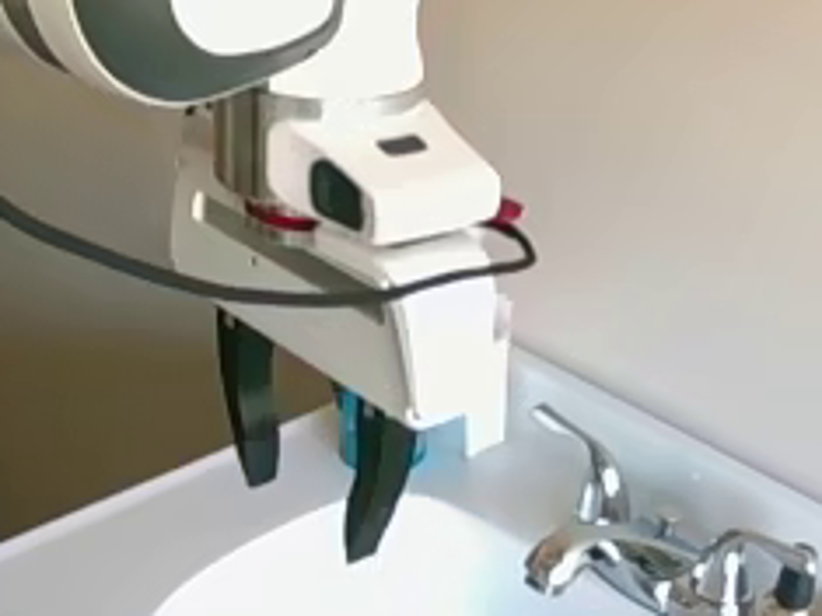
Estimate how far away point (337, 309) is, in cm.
57.4
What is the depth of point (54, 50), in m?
0.47
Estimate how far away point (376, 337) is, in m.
0.56
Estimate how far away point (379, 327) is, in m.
0.56
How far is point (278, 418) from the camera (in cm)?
68.9
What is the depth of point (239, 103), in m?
0.54
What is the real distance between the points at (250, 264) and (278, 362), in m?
0.07
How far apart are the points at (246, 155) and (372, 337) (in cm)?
8.8
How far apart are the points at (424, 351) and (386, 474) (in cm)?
9.3
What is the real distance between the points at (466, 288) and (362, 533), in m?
0.14
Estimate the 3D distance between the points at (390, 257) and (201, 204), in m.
0.15
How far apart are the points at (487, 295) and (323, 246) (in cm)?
6.9
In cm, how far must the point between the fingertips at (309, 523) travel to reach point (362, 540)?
5.3
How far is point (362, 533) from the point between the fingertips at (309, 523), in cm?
5.6
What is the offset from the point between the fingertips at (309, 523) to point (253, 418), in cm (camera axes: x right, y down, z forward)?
-2.8, -5.2, 0.0
